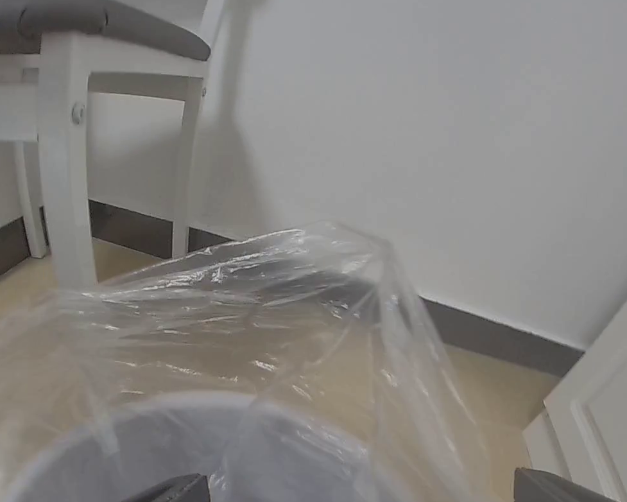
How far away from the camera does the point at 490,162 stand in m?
0.510

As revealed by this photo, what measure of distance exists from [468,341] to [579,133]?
466mm

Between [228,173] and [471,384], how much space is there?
62.0 cm

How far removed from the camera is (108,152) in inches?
25.19

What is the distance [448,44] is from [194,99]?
39.5cm

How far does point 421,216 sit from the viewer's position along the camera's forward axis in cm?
57.6

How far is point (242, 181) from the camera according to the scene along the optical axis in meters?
0.620

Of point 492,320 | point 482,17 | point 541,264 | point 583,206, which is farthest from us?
point 492,320

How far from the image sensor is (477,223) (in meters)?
0.556

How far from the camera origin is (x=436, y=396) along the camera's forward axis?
1.726ft

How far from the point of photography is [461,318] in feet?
2.080

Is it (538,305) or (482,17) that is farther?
(538,305)

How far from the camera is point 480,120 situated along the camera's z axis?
487mm

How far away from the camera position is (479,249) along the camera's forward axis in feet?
1.883

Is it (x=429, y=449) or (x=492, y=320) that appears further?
(x=492, y=320)

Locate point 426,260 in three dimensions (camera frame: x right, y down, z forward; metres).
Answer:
(0.213, 0.014, 0.606)

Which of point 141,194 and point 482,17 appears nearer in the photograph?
point 482,17

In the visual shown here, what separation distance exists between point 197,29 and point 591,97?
647mm

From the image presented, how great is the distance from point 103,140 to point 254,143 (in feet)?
1.105

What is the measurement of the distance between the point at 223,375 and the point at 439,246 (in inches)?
17.29

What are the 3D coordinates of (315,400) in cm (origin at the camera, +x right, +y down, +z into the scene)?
(0.0, 23.0, 48.1)

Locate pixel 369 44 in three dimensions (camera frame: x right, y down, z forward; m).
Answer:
(0.078, -0.321, 0.478)

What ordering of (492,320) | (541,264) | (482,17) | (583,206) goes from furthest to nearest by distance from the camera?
(492,320) > (541,264) > (583,206) > (482,17)
